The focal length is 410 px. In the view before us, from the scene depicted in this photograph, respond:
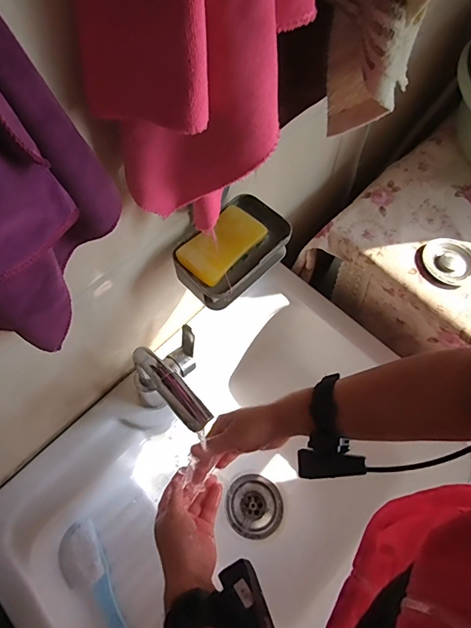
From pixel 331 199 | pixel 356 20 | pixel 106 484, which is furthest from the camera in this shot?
pixel 331 199

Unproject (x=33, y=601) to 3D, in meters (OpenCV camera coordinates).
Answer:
(-0.263, 0.372, 0.535)

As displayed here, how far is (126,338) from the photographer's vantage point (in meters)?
0.57

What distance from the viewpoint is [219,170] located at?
304 mm

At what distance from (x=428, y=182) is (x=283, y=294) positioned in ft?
1.03

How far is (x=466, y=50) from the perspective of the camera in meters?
0.65

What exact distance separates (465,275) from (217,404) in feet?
1.59

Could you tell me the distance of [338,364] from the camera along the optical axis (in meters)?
0.75

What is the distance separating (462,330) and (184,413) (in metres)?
0.43

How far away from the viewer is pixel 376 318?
0.74 m

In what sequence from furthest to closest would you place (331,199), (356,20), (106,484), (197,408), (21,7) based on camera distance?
(331,199) > (106,484) > (197,408) > (356,20) > (21,7)

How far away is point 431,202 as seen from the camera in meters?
0.70

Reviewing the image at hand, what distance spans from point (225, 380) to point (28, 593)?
1.449 ft

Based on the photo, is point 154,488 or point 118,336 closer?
point 118,336

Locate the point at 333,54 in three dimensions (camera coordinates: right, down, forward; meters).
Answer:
(0.087, -0.231, 0.359)

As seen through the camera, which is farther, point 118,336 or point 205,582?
point 118,336

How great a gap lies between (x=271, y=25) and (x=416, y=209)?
0.54 meters

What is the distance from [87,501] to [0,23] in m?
0.69

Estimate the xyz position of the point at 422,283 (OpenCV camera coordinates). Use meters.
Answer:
(0.282, -0.047, 0.641)

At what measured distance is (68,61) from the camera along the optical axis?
0.24 metres

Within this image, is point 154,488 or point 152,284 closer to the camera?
point 152,284

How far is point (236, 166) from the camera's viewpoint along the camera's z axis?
29.9 cm

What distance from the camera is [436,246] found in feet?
2.13
